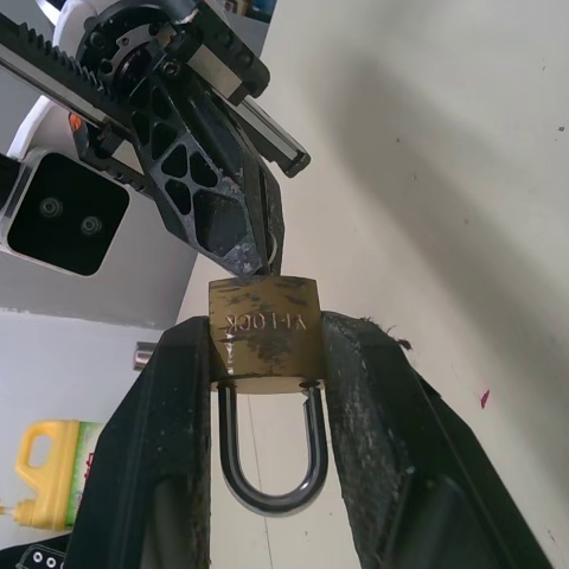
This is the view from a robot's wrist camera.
Edge to edge, the brass padlock located at (266, 332) spans 2.1 cm.
Along its longest axis, the brass padlock located at (266, 332) measures 4.7 cm.
